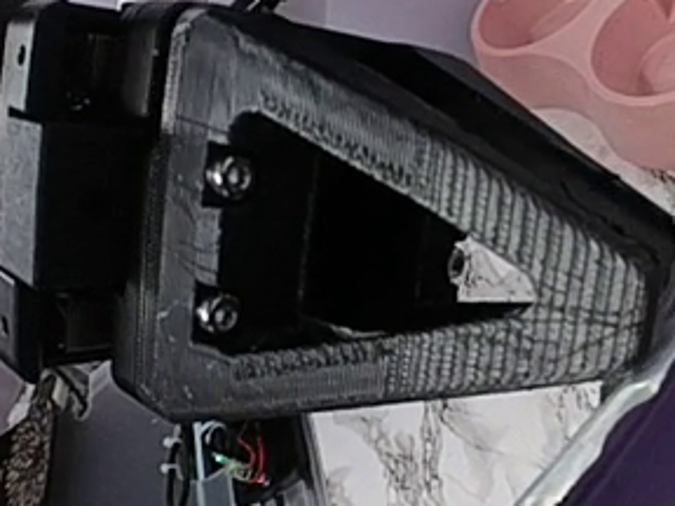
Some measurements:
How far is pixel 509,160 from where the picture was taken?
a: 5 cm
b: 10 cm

b: 10 cm

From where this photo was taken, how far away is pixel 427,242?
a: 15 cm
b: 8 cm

a: 15 cm

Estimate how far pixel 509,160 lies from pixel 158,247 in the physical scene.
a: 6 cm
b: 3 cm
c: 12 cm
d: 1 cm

a: 6 cm

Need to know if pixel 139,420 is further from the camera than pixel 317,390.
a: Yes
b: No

a: Yes

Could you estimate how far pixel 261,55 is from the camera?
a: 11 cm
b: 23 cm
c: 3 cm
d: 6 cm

a: 11 cm

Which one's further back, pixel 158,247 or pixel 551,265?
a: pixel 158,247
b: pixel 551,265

a: pixel 158,247

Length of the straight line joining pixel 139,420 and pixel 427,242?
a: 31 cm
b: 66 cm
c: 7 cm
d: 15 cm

b: 66 cm

